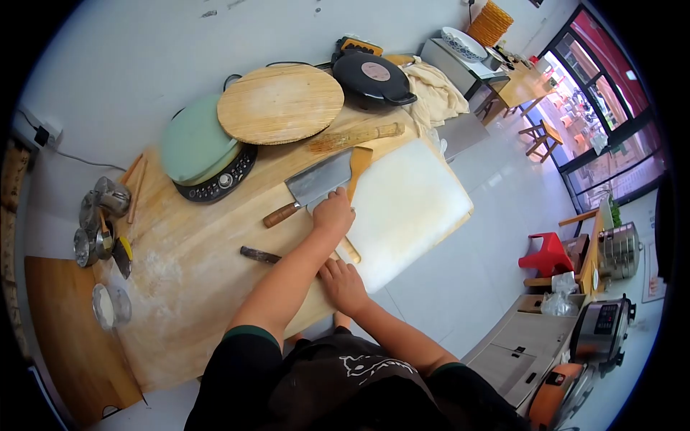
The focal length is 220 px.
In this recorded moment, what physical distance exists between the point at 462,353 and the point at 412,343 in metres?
1.418

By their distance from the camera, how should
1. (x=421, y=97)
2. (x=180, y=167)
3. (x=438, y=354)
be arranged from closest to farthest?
(x=438, y=354) → (x=180, y=167) → (x=421, y=97)

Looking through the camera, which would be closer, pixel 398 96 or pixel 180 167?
pixel 180 167

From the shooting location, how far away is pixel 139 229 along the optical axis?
51.6 centimetres

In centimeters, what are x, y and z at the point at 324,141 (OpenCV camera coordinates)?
(-3.4, -24.6, 61.4)

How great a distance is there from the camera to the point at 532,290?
1.245 m

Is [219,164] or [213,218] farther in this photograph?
[213,218]

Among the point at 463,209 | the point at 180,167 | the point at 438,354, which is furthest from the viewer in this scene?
the point at 463,209

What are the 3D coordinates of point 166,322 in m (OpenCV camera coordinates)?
(-0.511, 0.291, 0.470)

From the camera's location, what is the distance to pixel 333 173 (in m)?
0.606

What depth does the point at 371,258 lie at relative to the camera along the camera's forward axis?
0.563m

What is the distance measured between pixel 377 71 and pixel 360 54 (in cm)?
10.2

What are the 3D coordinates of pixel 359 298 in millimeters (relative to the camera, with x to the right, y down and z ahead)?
(51, 159, 463)

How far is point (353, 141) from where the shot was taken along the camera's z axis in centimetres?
61.9

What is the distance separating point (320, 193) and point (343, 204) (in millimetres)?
122

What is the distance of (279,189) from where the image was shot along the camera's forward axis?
0.591 m

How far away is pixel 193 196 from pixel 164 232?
6.92 inches

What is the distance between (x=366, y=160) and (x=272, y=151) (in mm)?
283

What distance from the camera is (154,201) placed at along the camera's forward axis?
540 mm

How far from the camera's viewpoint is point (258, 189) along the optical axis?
591mm

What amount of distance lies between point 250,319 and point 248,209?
0.360 metres

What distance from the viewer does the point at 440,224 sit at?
0.580 m

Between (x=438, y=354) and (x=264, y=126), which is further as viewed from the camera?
(x=264, y=126)
